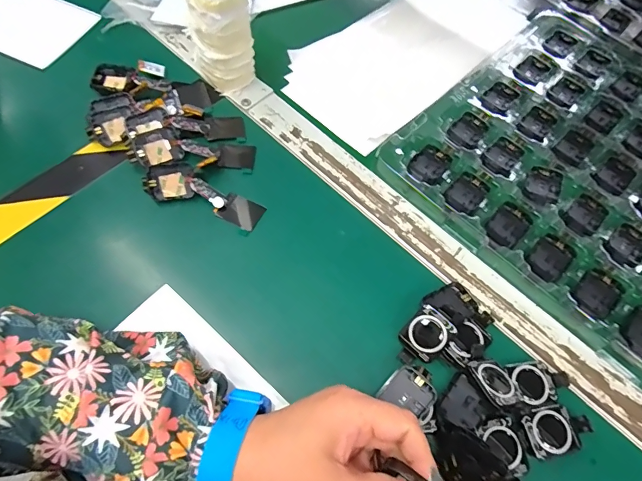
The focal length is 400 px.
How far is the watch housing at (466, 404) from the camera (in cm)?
30.0
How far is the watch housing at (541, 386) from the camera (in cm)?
31.5
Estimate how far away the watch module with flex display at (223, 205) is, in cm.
36.3
